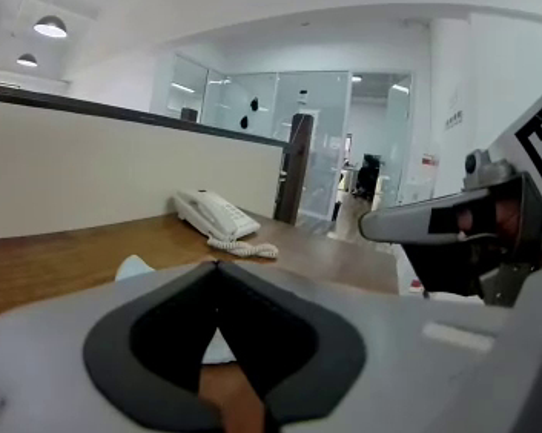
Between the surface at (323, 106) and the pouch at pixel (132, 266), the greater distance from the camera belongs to the surface at (323, 106).
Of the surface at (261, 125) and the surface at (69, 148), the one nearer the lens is the surface at (69, 148).
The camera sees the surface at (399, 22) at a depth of 8.7 feet.
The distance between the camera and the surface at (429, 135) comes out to 8.9 feet.
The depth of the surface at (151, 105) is 9.7 feet.
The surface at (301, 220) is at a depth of 12.1 feet.
